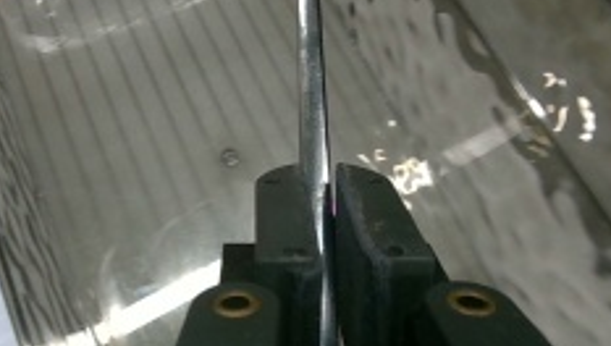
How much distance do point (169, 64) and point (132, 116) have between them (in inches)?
1.14

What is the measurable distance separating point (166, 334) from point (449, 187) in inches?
4.98

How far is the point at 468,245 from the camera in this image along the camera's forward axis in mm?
231

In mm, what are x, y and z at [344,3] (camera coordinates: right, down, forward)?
(17, -74, 251)

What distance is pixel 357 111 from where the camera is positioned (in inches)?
9.66

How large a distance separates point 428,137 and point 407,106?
0.055 feet

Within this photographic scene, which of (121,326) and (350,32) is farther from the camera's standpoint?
(350,32)

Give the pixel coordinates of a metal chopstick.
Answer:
[313, 56]

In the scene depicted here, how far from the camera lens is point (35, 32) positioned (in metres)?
0.24

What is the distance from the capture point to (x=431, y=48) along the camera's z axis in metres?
0.21

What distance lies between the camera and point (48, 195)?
0.22 meters

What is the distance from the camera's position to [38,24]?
0.796ft

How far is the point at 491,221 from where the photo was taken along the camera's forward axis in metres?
0.24

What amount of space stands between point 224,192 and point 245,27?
0.08m

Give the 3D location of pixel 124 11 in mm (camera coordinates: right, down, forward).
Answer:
(-81, -72, 250)

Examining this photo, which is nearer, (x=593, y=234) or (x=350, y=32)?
(x=593, y=234)

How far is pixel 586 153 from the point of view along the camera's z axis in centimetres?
22.0

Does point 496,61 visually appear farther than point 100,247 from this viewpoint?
Yes
